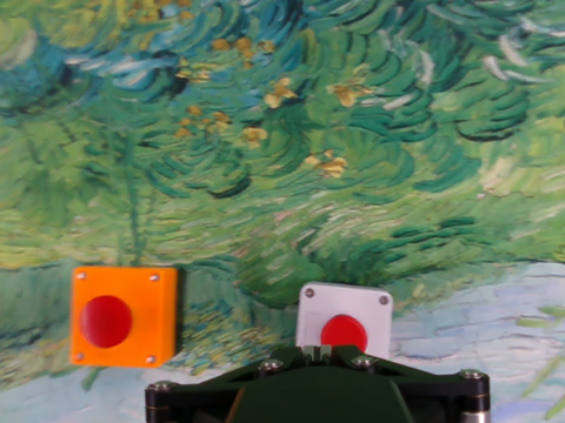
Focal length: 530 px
Give the depth of the point at (206,85) relative to the camera.
50.7 centimeters
Tell me the distance between the point at (407,190) and the point at (252,115).
16.0 centimeters
So how far away from us is the point at (252,115) in this picture?
50.0 centimeters
